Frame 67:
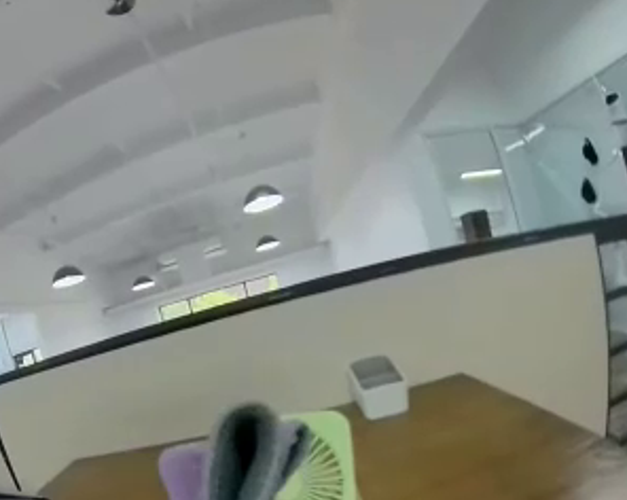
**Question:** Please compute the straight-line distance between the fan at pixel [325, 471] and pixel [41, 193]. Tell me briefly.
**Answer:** That's roughly 5.13 m.

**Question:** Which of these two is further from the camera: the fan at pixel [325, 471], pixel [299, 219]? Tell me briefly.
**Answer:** Pixel [299, 219] is further away.

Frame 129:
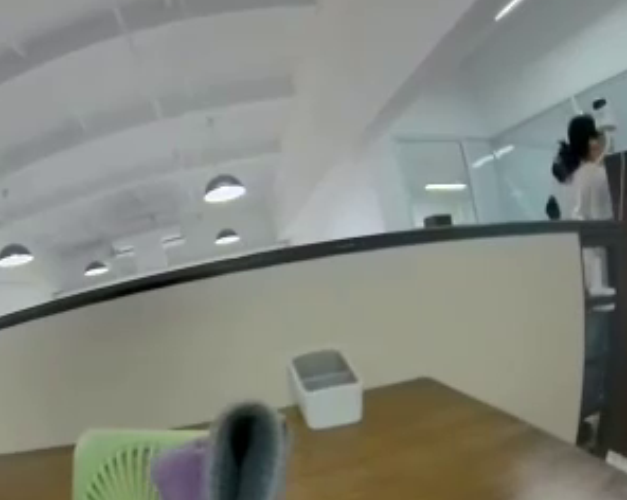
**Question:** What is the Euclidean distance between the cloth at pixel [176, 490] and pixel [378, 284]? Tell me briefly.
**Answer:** I get 0.56 m.

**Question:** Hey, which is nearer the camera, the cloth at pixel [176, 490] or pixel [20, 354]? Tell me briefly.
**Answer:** The cloth at pixel [176, 490], it seems.

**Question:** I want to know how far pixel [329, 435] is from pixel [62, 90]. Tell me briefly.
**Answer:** 4.15 m

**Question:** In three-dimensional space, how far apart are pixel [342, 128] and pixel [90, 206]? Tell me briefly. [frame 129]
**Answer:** Close to 3.99 m.

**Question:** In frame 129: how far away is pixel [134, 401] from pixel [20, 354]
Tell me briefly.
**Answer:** They're about 0.25 m apart.

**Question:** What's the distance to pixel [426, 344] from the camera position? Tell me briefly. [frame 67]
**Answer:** About 0.72 m.

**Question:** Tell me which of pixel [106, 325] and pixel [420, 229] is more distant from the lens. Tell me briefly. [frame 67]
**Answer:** The more distant is pixel [106, 325].

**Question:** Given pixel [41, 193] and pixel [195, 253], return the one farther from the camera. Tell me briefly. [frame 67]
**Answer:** Pixel [195, 253] is farther.

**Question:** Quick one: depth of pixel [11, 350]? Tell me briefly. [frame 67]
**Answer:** Looks like 3.87 m.

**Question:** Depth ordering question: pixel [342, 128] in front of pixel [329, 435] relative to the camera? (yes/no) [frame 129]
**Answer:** no

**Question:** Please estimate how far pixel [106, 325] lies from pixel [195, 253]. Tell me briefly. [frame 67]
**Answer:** 2.34 m or so.

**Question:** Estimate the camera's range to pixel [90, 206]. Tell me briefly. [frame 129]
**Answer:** I'd estimate 4.53 m.

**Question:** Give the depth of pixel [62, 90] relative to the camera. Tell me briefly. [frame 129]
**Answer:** 2.83 m, roughly.

